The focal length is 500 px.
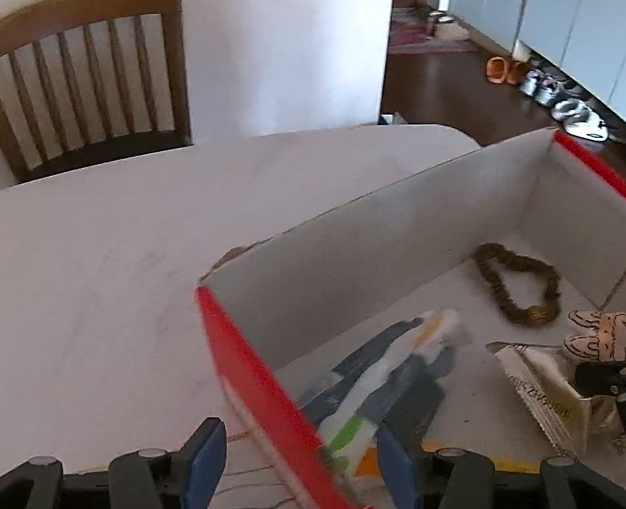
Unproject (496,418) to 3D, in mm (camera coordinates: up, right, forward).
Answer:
(-101, 117, 288)

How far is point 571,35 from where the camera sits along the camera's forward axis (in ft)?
6.22

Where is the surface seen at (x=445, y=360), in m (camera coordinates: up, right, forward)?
(-0.057, 0.074, 0.266)

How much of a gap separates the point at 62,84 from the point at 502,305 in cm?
98.1

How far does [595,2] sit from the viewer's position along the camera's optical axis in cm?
168.3

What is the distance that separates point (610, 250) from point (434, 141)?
0.23m

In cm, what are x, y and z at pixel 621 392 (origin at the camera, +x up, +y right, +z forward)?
(-6.0, 14.3, 19.2)

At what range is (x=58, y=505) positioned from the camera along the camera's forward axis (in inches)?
2.99

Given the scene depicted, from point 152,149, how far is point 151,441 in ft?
2.84

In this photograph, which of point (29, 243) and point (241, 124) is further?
point (241, 124)

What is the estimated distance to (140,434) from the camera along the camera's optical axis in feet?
0.91

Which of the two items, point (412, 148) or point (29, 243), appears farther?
point (412, 148)

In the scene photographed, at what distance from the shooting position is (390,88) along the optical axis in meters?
2.12

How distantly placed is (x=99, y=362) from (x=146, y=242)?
0.368ft

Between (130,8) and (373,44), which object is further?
(373,44)

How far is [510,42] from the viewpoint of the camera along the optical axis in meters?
2.32

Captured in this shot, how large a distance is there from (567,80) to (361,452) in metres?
2.40

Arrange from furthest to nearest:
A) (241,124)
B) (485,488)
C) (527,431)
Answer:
(241,124) > (527,431) > (485,488)

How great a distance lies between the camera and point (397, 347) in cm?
25.0

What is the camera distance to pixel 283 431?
201 mm

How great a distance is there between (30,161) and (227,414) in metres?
0.97

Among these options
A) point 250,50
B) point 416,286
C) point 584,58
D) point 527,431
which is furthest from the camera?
point 584,58

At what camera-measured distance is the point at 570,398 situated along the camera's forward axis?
0.26m
